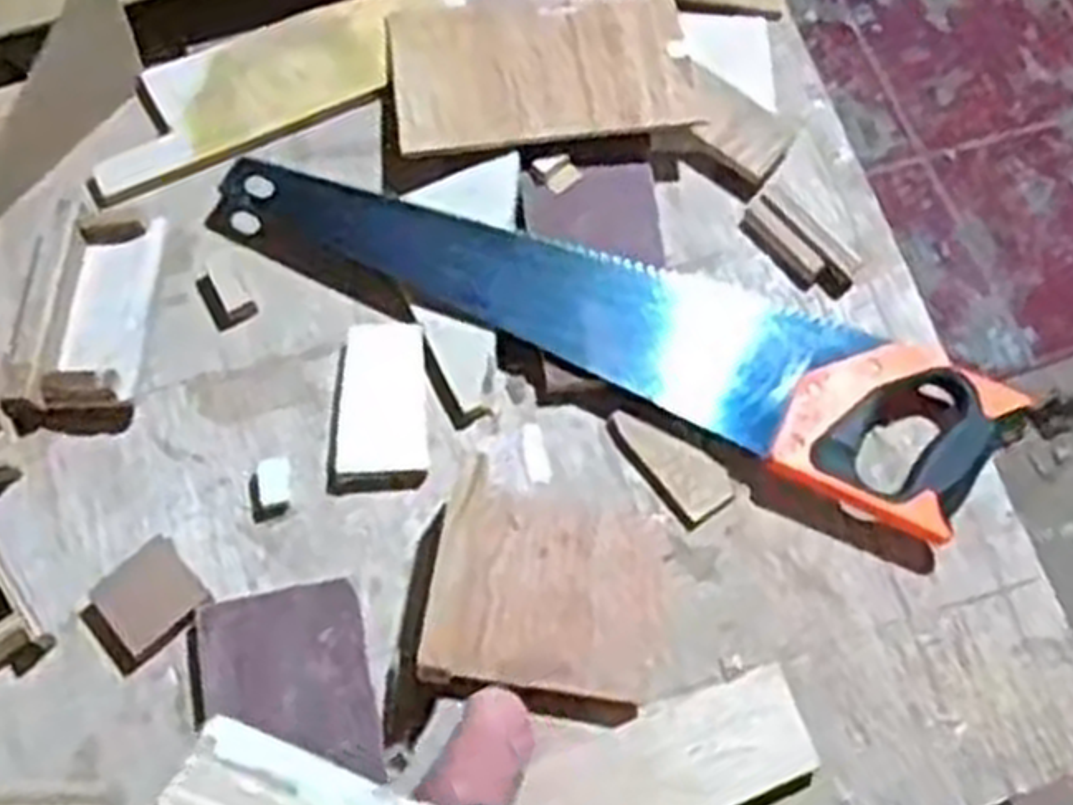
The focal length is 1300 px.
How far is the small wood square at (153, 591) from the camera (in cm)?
73.8
